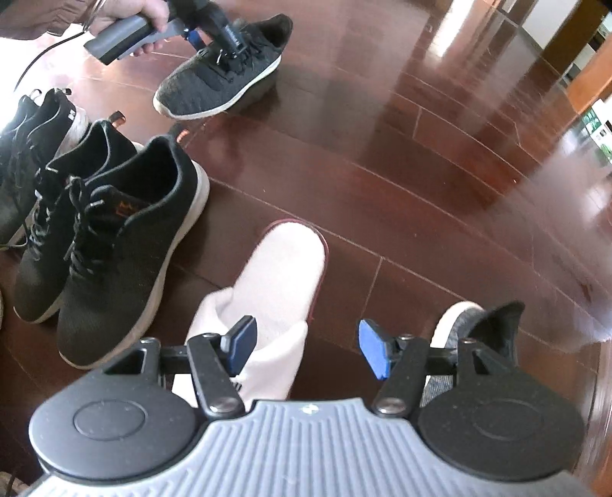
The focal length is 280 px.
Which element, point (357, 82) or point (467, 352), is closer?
point (467, 352)

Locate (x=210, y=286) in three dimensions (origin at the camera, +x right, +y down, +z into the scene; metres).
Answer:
(-0.110, 0.033, 0.296)

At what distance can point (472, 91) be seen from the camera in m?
0.58

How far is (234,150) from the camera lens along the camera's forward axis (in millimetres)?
370

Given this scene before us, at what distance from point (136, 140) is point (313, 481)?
0.47m

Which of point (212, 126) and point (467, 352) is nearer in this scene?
point (467, 352)

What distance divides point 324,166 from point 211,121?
193 mm

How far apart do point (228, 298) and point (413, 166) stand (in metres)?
0.34

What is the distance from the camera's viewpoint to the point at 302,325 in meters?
0.28

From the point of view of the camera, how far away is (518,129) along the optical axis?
572 millimetres

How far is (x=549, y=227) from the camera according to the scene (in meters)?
0.45

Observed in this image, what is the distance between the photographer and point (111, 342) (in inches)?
8.50

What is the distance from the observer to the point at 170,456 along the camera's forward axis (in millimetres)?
37

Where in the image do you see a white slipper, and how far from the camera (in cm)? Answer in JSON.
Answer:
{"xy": [282, 275], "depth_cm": 29.7}

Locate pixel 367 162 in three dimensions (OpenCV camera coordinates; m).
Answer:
(0.085, -0.139, 0.400)

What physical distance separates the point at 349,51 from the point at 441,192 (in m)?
0.41

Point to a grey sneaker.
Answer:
(478, 318)

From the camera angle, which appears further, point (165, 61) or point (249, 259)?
point (165, 61)

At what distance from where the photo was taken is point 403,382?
0.07m
